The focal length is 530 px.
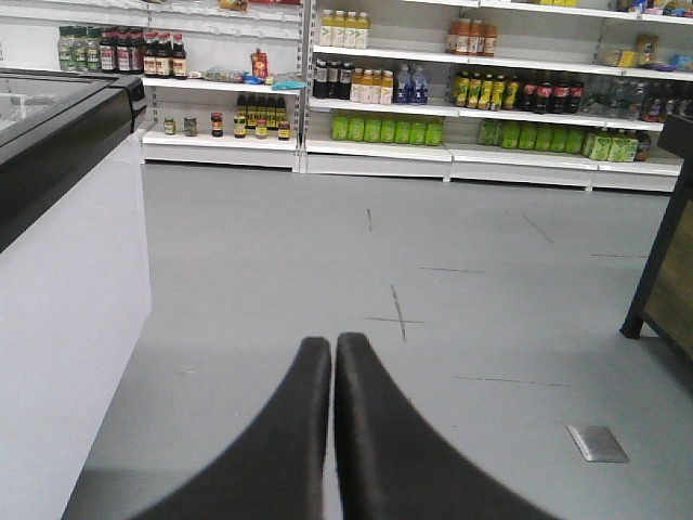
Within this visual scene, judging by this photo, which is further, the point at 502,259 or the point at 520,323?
the point at 502,259

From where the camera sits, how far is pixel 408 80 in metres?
3.194

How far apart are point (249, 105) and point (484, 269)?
1.855 metres

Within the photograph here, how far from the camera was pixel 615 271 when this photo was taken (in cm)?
232.8

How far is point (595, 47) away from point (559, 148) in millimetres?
662

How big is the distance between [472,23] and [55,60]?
2.512m

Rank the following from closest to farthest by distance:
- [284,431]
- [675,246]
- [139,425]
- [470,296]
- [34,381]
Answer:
[284,431] < [34,381] < [139,425] < [675,246] < [470,296]

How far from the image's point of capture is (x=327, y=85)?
3.205 meters

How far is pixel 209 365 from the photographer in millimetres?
1542

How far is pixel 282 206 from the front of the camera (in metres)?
2.706

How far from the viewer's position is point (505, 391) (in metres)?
1.546

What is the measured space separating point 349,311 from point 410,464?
5.889 ft

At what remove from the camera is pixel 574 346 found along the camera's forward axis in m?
1.787

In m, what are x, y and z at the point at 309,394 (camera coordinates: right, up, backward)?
(-0.005, -0.031, -0.105)

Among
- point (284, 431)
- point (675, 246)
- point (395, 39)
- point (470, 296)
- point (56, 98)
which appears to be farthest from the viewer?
point (395, 39)

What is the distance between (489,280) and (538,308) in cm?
23.2

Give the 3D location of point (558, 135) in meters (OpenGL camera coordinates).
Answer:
(1.449, 0.654, -3.454)

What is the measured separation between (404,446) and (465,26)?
341.2cm

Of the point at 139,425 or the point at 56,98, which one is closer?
the point at 56,98

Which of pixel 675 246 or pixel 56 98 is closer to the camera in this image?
pixel 56 98

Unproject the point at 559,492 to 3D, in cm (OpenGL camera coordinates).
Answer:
(52.3, -58.6, -124.4)

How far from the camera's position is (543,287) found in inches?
84.47

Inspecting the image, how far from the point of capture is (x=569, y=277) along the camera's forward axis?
2.236 metres
